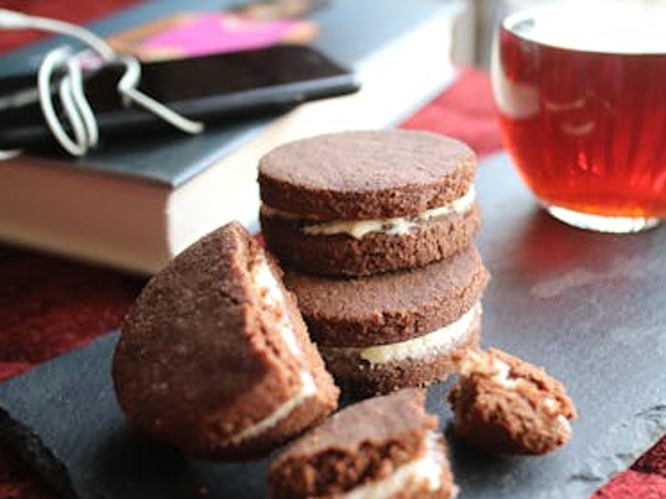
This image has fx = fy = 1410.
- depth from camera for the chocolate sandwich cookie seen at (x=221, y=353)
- 30.7 cm
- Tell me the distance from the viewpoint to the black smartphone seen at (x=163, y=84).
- 45.2 cm
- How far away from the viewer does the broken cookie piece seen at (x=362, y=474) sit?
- 29.8 cm
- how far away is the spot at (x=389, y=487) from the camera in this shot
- 29.9 cm
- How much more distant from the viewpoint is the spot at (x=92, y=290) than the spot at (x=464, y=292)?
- 7.0 cm
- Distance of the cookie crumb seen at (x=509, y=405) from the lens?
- 31.8 cm
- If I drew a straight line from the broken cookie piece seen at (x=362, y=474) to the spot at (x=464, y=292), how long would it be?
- 7.3 cm
